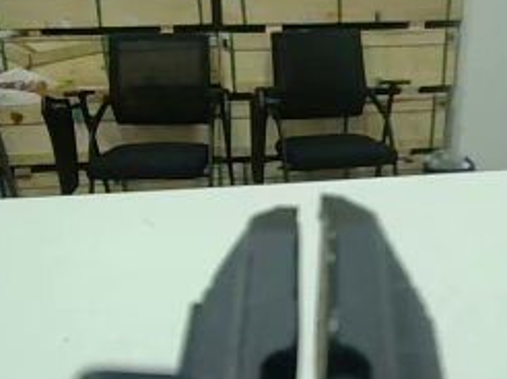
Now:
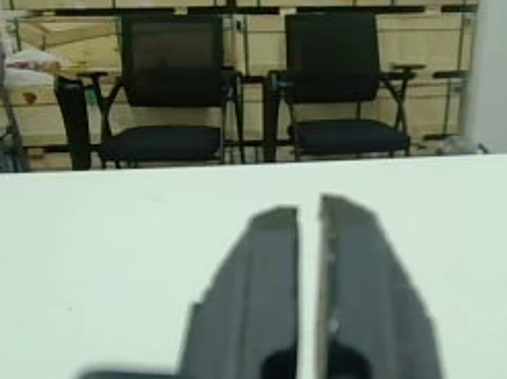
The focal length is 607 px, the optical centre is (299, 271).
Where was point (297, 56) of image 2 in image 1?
[284, 73]
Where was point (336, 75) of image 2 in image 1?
[323, 91]
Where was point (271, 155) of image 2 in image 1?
[259, 171]
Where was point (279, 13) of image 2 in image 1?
[265, 31]
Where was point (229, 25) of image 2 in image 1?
[216, 43]
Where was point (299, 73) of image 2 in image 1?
[286, 89]
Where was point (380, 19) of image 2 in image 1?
[364, 35]
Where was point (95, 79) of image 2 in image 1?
[82, 97]
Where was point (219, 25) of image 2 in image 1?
[205, 43]
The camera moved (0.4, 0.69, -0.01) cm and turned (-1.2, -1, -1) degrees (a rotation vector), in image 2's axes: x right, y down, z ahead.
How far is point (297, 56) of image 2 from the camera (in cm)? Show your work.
Same point in image 1: (284, 73)
Lens distortion: small
Without the rotation = (284, 73) rotated by (1.2, 1, 1) degrees = (298, 59)
Disparity in y = 59 - 56 = 3 px, too small to triangulate
Depth by eye: about 237.9 cm
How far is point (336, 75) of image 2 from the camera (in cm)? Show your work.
Same point in image 1: (323, 91)
Lens distortion: small
Without the rotation = (323, 91) rotated by (1.2, 1, 1) degrees = (337, 77)
Disparity in y = 77 - 75 = 2 px, too small to triangulate
Depth by eye: about 241.8 cm
